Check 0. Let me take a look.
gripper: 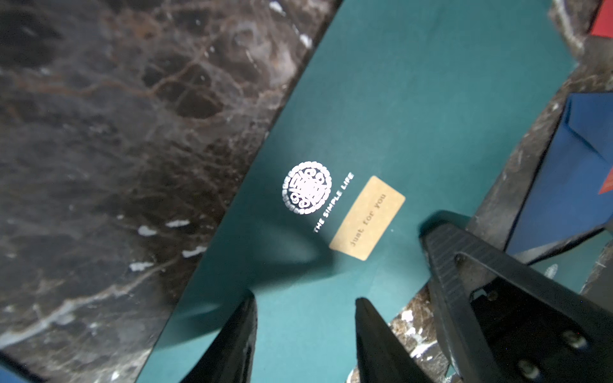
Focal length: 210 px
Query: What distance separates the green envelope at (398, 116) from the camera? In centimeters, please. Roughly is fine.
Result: The distance from the camera to the green envelope at (398, 116) is 9 centimetres.
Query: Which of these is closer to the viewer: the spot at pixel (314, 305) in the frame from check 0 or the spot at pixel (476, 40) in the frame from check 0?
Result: Comparing the spot at pixel (314, 305) in the frame from check 0 and the spot at pixel (476, 40) in the frame from check 0, the smaller distance from the camera belongs to the spot at pixel (476, 40) in the frame from check 0.
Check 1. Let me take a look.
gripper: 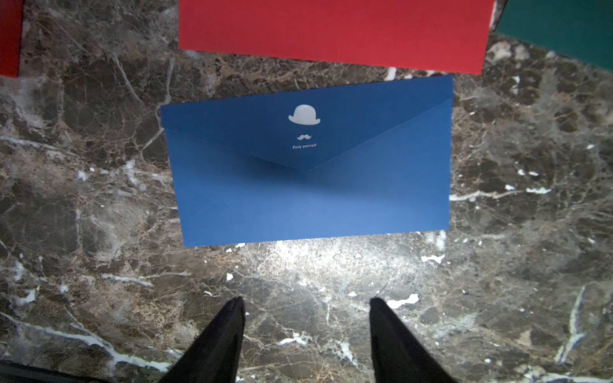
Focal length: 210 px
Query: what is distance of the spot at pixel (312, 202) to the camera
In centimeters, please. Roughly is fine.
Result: Along the camera's viewing axis, the spot at pixel (312, 202) is 17 centimetres out.
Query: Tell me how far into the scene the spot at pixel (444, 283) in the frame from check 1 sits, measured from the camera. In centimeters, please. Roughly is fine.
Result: The camera sees the spot at pixel (444, 283) in the frame from check 1 at a depth of 18 centimetres.
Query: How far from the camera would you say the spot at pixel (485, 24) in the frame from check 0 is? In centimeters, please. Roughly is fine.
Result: The spot at pixel (485, 24) in the frame from check 0 is at a depth of 8 centimetres.
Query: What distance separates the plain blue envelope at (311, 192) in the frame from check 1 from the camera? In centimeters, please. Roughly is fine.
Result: Looking through the camera, the plain blue envelope at (311, 192) in the frame from check 1 is about 17 centimetres away.
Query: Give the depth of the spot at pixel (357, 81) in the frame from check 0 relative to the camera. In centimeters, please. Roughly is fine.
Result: The camera is separated from the spot at pixel (357, 81) in the frame from check 0 by 8 centimetres.
